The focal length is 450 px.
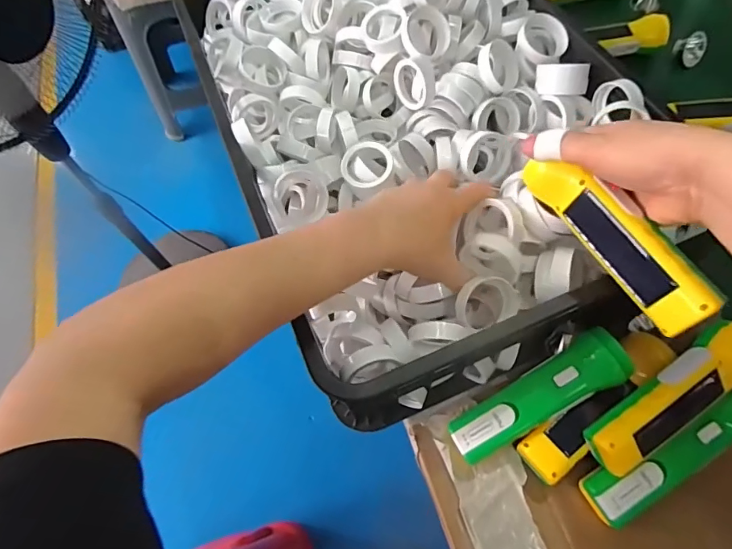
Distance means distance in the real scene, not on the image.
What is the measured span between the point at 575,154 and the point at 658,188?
0.057 metres

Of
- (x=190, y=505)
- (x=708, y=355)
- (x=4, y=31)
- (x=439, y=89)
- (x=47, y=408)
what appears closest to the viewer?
(x=47, y=408)

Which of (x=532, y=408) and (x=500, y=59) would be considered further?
(x=500, y=59)

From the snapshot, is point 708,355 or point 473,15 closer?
point 708,355

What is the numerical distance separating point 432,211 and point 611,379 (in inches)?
8.11

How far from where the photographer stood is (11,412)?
226mm

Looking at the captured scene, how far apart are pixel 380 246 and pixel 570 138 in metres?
0.153

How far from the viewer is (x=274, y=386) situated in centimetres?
116.3

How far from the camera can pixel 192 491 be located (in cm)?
109.6

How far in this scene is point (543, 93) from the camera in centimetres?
49.2

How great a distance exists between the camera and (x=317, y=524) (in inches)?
44.84

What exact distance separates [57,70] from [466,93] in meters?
0.712

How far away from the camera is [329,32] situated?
1.765 feet

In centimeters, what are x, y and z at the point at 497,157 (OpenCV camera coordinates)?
(14.2, -12.6, 48.4)

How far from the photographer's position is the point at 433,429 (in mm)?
426

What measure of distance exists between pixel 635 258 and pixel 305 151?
329mm

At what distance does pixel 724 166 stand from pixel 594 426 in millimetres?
224

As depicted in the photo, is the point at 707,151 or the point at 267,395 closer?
the point at 707,151

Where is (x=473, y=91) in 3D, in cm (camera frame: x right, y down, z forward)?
(11.9, -20.2, 49.9)

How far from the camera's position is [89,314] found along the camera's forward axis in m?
0.262

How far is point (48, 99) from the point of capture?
2.652ft

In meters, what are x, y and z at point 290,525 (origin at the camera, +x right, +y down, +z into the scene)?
(-0.171, 0.569, 1.014)

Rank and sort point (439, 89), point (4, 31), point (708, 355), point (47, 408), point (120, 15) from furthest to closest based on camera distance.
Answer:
point (120, 15) > point (4, 31) > point (439, 89) > point (708, 355) > point (47, 408)
